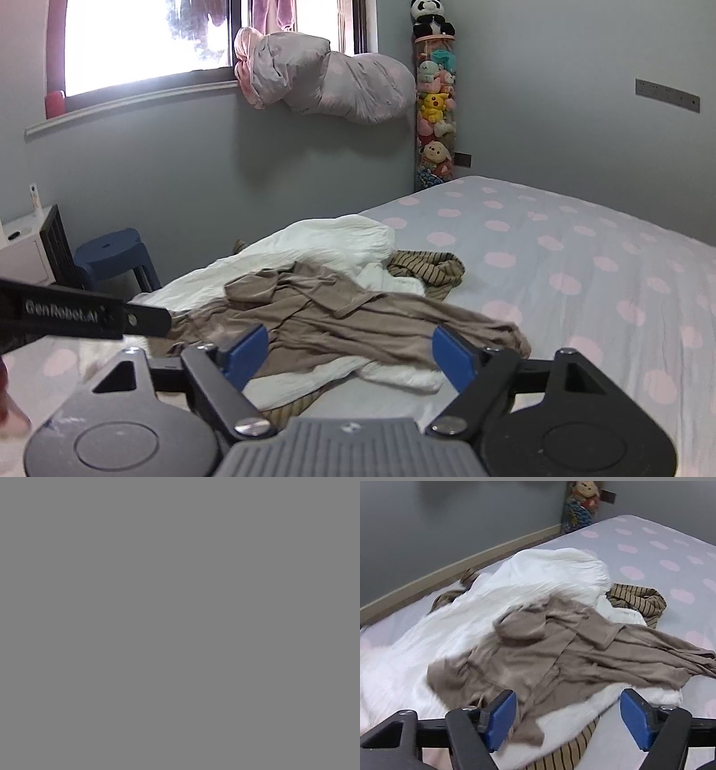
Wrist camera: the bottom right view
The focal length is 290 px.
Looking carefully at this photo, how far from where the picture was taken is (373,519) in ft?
3.29

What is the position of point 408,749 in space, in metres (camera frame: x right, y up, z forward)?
(-0.039, -0.036, 0.074)

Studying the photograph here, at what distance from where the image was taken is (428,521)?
4.039 ft

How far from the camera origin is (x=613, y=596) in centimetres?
57.7

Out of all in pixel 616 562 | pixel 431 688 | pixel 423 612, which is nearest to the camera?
pixel 431 688

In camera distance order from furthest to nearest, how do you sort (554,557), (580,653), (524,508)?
1. (524,508)
2. (554,557)
3. (580,653)

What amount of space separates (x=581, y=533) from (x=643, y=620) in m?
0.52

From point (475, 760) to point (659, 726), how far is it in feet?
0.21

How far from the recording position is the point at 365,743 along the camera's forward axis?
75 mm

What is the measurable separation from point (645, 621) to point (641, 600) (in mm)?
56

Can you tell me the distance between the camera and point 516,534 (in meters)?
1.76

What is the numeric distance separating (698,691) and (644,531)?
0.80 metres

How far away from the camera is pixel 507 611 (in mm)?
388

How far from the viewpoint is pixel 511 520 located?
166.5 cm

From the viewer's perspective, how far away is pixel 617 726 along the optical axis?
34.1cm

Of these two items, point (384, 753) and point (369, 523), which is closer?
point (384, 753)

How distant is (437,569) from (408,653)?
1.19 meters

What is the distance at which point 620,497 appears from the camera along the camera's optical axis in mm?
1863

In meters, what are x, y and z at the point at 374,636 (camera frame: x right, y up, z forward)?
(-0.286, -0.018, 0.446)

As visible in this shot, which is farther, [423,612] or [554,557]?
[554,557]

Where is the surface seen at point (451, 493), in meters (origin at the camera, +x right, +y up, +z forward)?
(-0.429, 0.630, 1.243)

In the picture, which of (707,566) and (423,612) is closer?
(423,612)

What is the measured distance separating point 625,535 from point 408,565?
97.1cm
